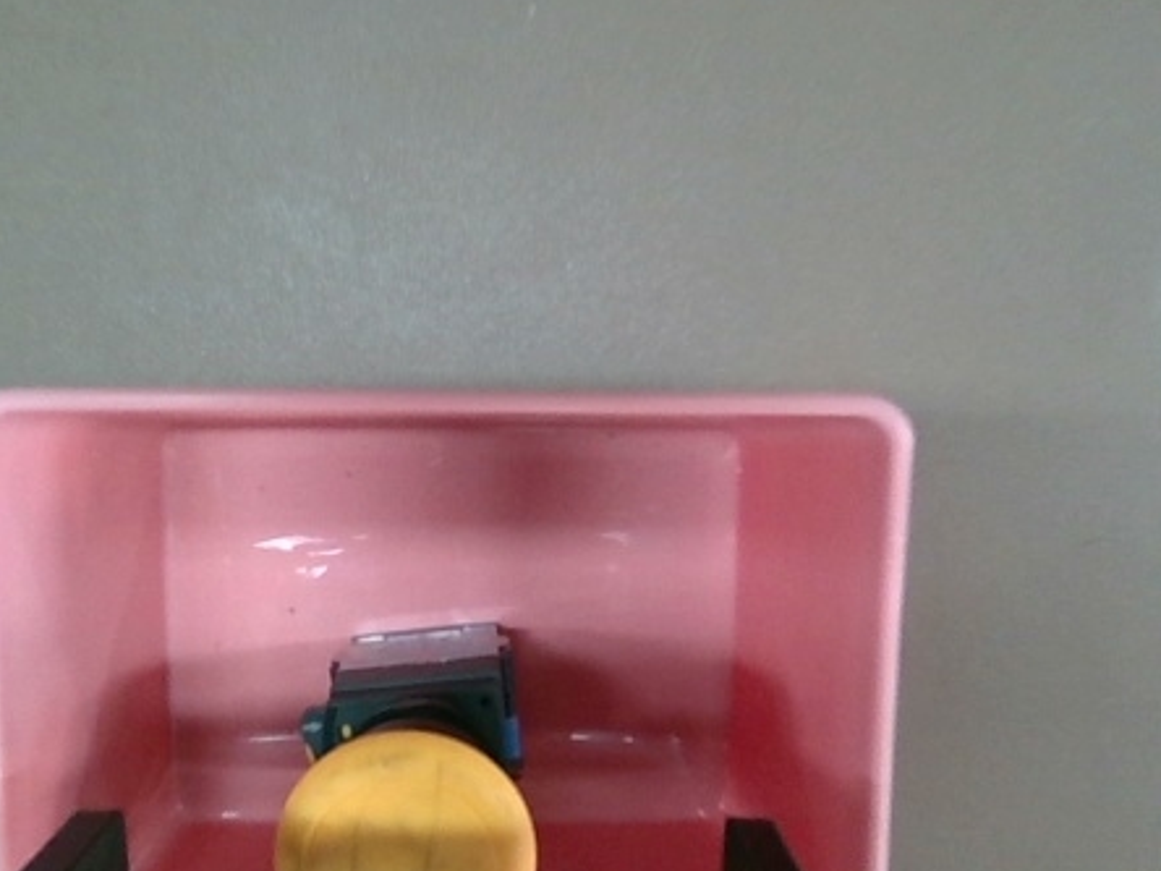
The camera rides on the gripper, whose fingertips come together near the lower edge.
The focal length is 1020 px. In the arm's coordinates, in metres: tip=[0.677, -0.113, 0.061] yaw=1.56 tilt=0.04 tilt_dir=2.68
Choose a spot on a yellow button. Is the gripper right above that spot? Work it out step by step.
Yellow button: pixel (409, 848)
Going straight down, the gripper lands at: (434, 843)
Gap right in the image ~ -0.003 m
Gap up in the image ~ 0.007 m
Image right, in the arm's axes = (cos(yaw), sin(yaw)) = (cos(1.56), sin(1.56)) = (0.011, 1.000)
Image up, in the arm's axes = (-sin(yaw), cos(yaw)) = (-1.000, 0.011)
Move = gap right * image right + gap up * image up = -0.003 * (0.011, 1.000) + 0.007 * (-1.000, 0.011) = (-0.007, -0.003) m
Target = tip + move = (0.677, -0.113) + (-0.007, -0.003) = (0.670, -0.116) m
Length of the move = sqrt((-0.007)**2 + (-0.003)**2) = 0.008 m
Lined up (within 0.02 m)? 0.008 < 0.02, so yes
